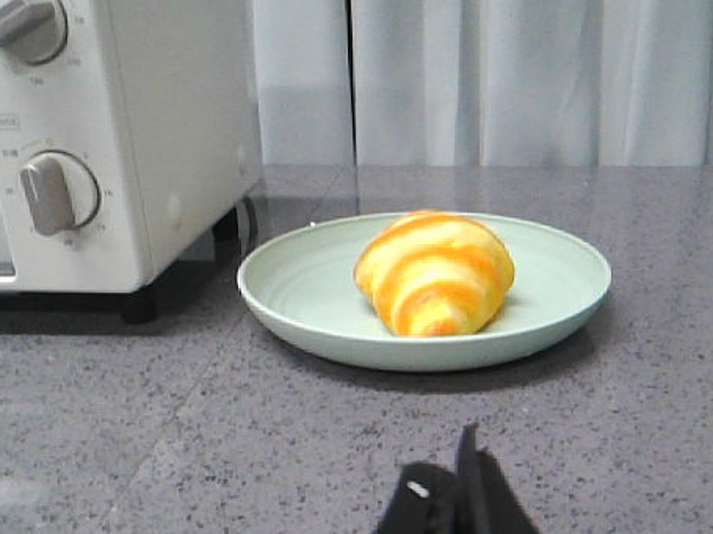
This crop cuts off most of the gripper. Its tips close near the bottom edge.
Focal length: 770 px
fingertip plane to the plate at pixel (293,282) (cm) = 32
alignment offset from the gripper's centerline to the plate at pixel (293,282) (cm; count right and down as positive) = -9, 7
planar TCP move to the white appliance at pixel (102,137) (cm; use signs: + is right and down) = -16, -2
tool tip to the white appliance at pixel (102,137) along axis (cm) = 26
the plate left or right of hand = left
